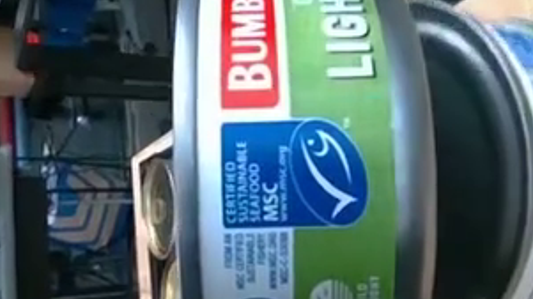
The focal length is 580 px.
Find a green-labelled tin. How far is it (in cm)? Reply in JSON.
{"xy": [300, 85], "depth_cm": 7.6}
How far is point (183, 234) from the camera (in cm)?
7.7
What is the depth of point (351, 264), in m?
0.075
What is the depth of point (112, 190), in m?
2.789
